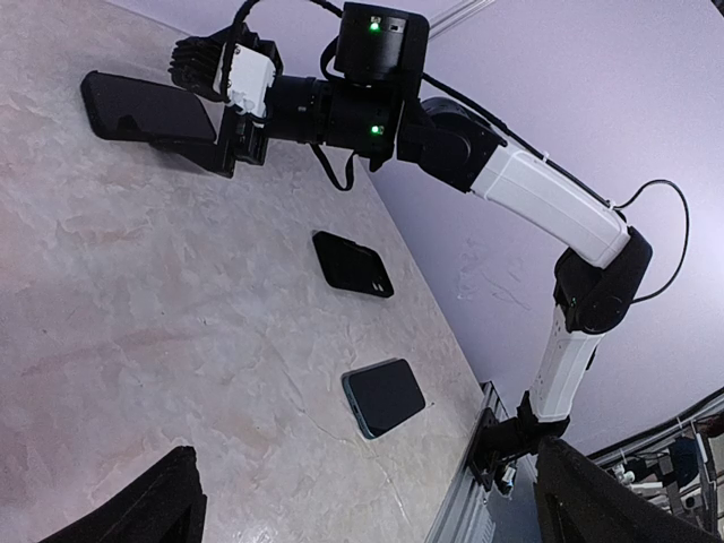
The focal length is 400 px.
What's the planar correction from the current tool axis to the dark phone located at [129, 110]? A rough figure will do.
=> Left: 0.21m, up: 0.09m
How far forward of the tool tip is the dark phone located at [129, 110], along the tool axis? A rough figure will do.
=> 0.26m
